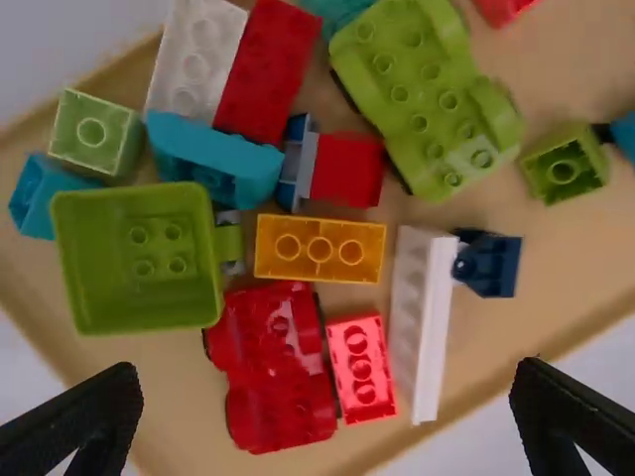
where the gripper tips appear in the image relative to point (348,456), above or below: above
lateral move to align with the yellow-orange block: 0.4 centimetres to the left
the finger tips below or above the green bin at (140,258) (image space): below
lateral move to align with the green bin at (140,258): 8.7 centimetres to the left
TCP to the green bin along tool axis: 8.8 centimetres
